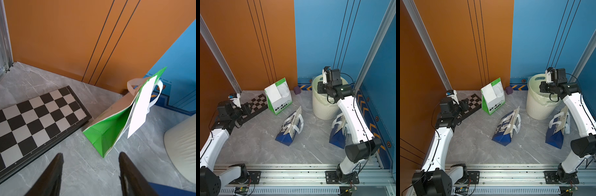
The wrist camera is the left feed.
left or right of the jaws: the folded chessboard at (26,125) Left!
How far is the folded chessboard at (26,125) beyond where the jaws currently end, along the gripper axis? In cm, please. 18.1cm along the approach axis.
